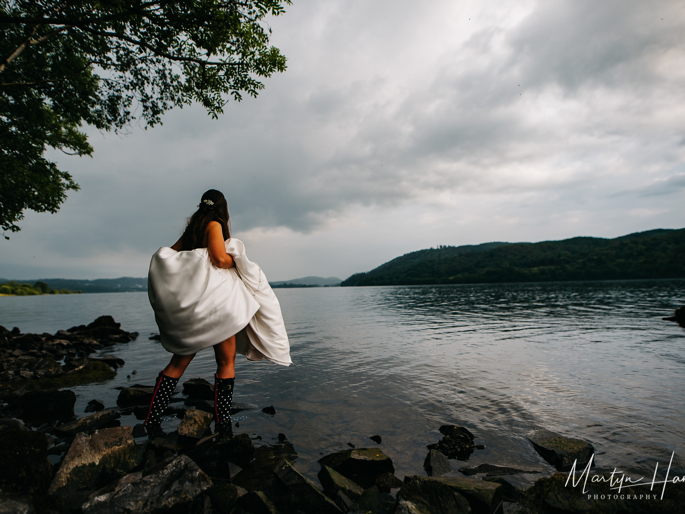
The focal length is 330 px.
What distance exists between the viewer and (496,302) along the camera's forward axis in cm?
4166

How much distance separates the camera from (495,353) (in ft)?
39.5

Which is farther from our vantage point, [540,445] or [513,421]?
[513,421]

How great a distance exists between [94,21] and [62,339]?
15.1 m

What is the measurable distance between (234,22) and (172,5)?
148cm

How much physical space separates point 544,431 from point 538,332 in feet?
47.1

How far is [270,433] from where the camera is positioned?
4921mm

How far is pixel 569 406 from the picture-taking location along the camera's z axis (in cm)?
638

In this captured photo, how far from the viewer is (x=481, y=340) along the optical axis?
1499cm

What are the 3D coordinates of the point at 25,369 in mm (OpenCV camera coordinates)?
(-8417, 2995, 8668)

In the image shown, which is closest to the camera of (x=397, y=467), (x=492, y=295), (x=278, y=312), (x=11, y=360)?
(x=397, y=467)

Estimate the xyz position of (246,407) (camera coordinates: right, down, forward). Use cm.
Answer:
(-176, 276, 607)

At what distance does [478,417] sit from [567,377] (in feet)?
14.2

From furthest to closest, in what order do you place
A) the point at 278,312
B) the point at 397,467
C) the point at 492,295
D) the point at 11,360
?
the point at 492,295 > the point at 11,360 > the point at 278,312 > the point at 397,467

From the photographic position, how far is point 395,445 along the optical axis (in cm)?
468

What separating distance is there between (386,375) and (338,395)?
2230 millimetres

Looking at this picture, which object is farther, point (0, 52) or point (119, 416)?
point (0, 52)

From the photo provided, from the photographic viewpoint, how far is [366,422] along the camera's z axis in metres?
5.54

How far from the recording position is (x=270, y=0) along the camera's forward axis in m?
8.51

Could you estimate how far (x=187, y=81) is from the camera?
38.7 ft

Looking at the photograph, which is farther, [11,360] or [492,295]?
[492,295]

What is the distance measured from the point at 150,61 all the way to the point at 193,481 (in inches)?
529

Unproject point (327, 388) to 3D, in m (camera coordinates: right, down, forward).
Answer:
(-0.35, 3.01, 7.61)
